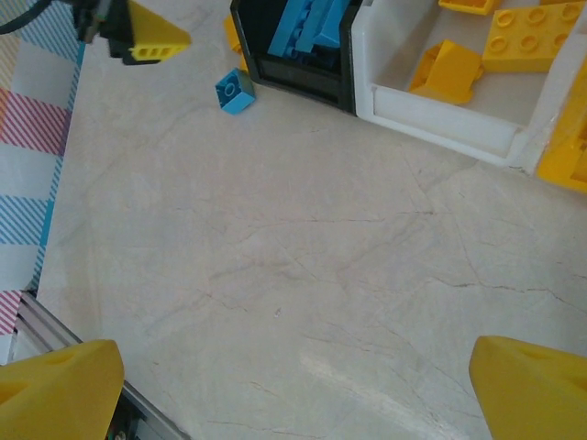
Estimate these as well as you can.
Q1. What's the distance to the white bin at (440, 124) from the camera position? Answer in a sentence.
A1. In camera coordinates, the white bin at (440, 124) has a depth of 21.8 cm.

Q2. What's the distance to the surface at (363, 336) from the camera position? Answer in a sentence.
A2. In camera coordinates, the surface at (363, 336) has a depth of 27.8 cm.

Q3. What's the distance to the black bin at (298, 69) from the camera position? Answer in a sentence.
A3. In camera coordinates, the black bin at (298, 69) has a depth of 28.2 cm.

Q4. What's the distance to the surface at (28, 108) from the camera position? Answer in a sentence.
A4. In camera coordinates, the surface at (28, 108) has a depth of 62.1 cm.

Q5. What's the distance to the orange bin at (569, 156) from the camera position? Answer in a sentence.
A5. In camera coordinates, the orange bin at (569, 156) has a depth of 17.8 cm.

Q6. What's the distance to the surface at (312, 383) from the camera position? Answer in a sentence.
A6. In camera coordinates, the surface at (312, 383) has a depth of 30.0 cm.

